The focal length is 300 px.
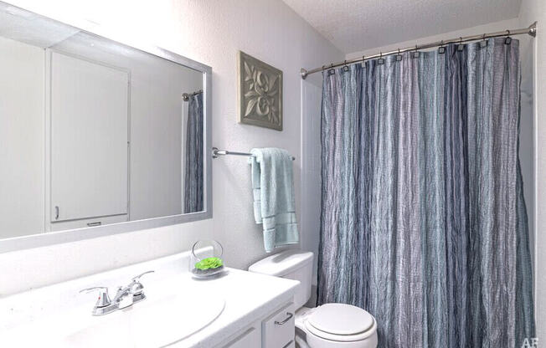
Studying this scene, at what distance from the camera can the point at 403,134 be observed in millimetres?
1862

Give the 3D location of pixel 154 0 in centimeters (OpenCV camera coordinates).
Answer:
(-48, -70, 122)

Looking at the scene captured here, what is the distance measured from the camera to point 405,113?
186cm

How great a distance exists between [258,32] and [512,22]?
76.4 inches

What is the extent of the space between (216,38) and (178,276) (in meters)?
1.14

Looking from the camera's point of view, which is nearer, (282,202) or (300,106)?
(282,202)

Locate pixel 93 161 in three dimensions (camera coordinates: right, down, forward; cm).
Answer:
(-61, -4, 104)

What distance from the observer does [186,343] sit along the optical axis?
75 centimetres

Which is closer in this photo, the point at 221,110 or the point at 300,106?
the point at 221,110

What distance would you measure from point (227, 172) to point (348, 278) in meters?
1.12

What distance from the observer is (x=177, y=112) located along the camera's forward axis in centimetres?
135

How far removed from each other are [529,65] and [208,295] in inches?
86.5

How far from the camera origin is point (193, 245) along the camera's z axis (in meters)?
1.39

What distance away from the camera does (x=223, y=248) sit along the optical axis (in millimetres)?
1533

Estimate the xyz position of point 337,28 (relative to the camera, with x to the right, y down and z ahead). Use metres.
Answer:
(0.51, -1.14, 2.38)

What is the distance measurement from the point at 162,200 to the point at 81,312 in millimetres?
483

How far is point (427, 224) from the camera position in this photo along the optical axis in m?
1.83

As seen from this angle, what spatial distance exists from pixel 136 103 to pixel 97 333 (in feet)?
2.62

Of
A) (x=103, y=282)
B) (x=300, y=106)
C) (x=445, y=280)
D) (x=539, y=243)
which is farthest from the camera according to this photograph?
(x=300, y=106)

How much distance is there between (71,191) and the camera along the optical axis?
0.99m

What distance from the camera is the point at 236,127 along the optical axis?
5.45 feet

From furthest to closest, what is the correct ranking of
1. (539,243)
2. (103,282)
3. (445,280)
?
(445,280), (539,243), (103,282)

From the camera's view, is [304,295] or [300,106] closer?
[304,295]
